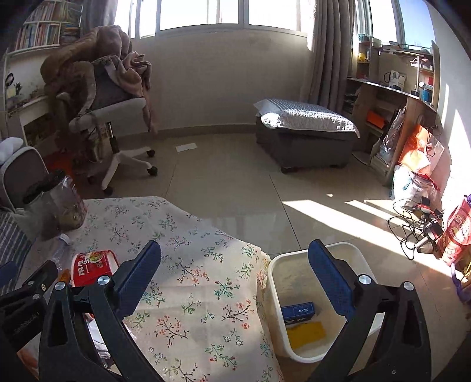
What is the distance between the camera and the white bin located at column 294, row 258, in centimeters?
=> 33.6 centimeters
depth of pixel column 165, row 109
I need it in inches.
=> 60.2 inches
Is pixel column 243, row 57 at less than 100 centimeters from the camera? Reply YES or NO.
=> NO
